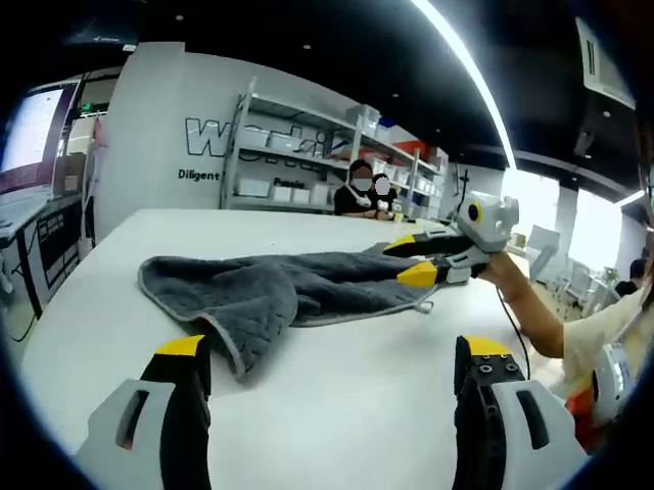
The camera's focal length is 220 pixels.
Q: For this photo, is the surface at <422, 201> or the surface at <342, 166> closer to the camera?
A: the surface at <342, 166>
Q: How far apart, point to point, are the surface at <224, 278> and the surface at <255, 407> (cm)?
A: 19 cm
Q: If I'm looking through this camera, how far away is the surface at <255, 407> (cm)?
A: 13 cm
